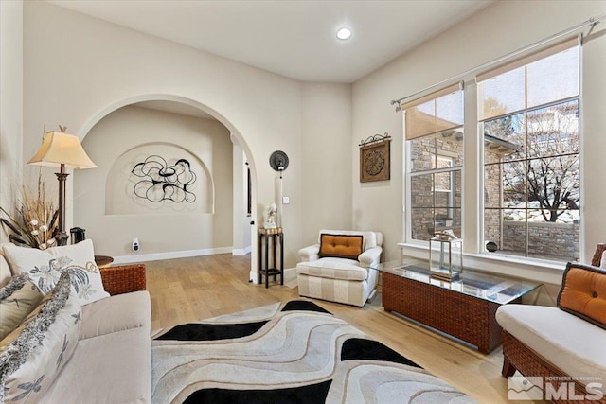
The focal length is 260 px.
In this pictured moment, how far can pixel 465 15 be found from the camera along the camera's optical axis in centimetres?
264

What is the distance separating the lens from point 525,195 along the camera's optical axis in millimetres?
2354

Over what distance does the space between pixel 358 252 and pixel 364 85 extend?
8.09 feet

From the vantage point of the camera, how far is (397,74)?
11.2ft

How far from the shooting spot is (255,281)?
3691mm

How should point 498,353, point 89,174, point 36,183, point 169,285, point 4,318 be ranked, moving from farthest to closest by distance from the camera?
point 89,174 > point 169,285 > point 36,183 > point 498,353 > point 4,318

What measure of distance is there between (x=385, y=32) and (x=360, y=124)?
4.33ft

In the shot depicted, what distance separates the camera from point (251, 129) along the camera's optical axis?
3656mm

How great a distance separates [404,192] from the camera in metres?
3.35

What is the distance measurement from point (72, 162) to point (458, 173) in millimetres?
3580

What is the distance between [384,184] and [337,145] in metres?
1.03

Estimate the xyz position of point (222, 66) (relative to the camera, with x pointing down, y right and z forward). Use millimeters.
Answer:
(-1774, -1061, 3441)

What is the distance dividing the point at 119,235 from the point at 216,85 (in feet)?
11.4

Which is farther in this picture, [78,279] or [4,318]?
[78,279]

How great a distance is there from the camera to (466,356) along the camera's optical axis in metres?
1.98

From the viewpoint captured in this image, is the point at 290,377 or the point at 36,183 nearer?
the point at 290,377

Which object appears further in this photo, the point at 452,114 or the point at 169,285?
the point at 169,285

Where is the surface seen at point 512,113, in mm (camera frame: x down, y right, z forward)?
(-821, 1934, 2422)

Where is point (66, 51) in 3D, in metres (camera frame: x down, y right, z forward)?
(-1.47, -2.31, 2.57)

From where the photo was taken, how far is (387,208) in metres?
3.57

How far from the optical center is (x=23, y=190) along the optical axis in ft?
7.18

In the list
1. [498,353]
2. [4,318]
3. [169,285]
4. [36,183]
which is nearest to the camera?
[4,318]

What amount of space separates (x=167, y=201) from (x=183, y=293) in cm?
276
